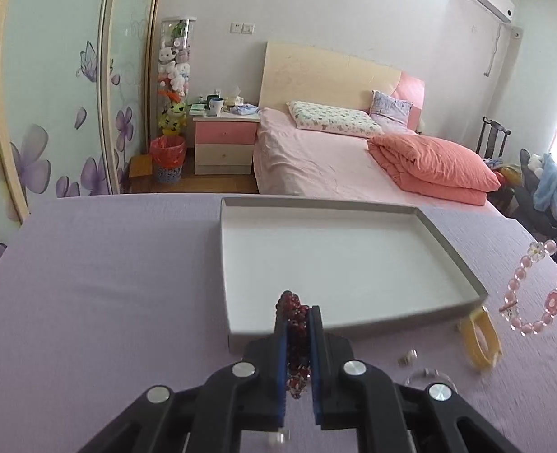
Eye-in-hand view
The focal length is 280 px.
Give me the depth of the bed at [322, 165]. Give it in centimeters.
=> ~134.4 centimeters
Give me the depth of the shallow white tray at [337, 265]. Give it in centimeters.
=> ~33.5 centimeters
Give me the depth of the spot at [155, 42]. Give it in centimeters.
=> ~155.0 centimeters
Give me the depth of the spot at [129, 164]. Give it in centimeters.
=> ~159.8 centimeters
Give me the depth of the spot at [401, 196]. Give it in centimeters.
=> ~125.1 centimeters
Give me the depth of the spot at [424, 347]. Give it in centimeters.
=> ~24.9 centimeters
